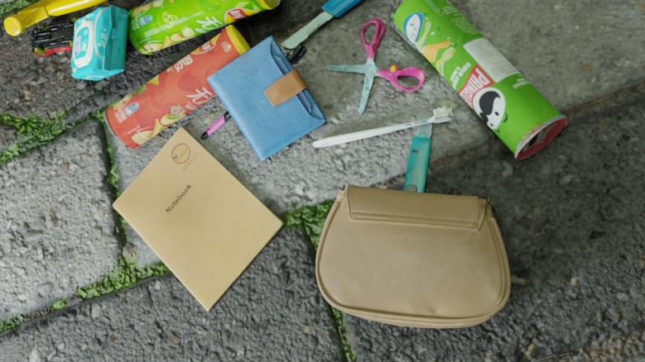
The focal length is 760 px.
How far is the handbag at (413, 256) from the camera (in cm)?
83.7
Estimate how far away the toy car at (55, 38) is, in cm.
116.7
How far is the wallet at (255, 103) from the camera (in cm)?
97.4
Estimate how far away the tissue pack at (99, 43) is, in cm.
108.1
